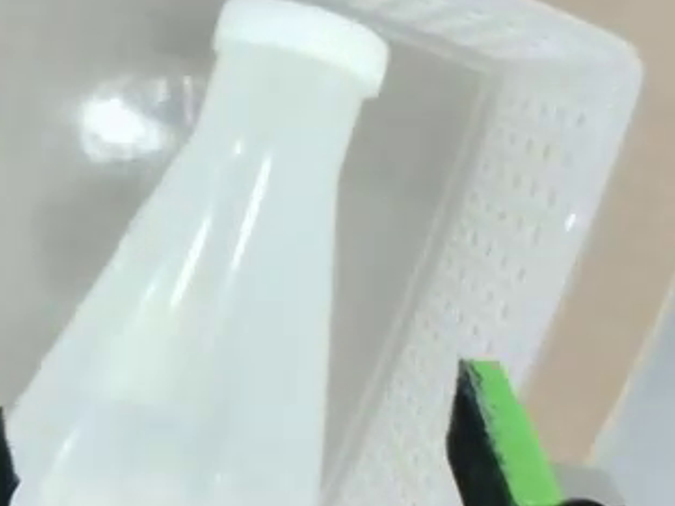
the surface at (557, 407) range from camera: 32 cm
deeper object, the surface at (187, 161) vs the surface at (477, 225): the surface at (477, 225)
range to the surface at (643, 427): 121 cm
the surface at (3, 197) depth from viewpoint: 26 cm
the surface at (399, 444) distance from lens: 28 cm
